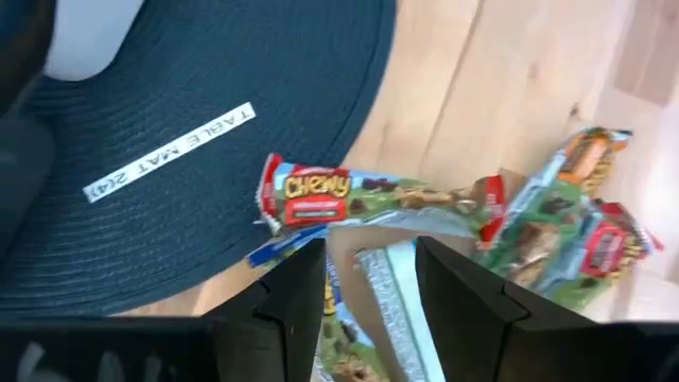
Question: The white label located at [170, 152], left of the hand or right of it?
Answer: Left, I think.

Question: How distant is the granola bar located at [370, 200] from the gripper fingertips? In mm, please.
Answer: Estimated at 58 millimetres.

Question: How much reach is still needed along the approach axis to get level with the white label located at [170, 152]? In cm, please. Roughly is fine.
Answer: Around 8 centimetres forward.

